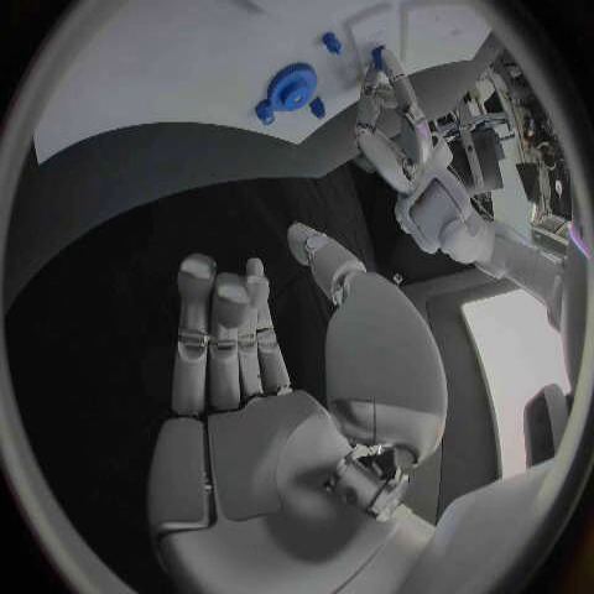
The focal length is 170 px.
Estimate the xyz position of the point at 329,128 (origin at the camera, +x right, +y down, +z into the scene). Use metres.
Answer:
(0.084, -0.302, 0.296)

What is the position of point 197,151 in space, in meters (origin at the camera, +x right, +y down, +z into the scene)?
(-0.130, -0.160, 0.175)

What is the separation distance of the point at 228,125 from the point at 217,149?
0.049 m

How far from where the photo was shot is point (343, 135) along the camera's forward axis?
35.8 cm

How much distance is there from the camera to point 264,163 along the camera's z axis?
1.108ft

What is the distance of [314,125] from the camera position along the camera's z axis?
9.97 inches

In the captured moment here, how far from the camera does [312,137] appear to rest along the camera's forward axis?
31.6cm

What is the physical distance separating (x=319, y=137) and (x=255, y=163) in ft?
0.540

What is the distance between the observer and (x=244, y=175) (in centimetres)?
33.8

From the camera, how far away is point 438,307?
201.7 centimetres

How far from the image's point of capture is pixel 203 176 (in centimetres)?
24.3

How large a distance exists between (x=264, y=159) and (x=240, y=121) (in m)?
0.161

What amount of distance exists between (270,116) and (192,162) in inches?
4.97

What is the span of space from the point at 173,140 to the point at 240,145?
11.9 centimetres

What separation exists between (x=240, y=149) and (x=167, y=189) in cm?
13.3

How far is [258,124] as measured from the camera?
186 mm

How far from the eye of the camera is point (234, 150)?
22.6 cm

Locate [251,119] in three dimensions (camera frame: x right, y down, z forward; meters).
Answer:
(-0.053, -0.188, 0.170)
